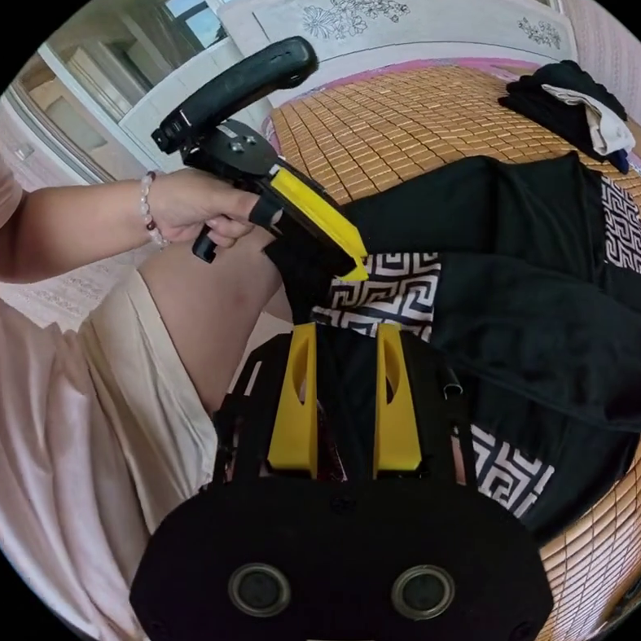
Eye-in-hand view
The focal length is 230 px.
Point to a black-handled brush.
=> Not visible.
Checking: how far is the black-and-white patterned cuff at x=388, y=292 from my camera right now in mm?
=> 218
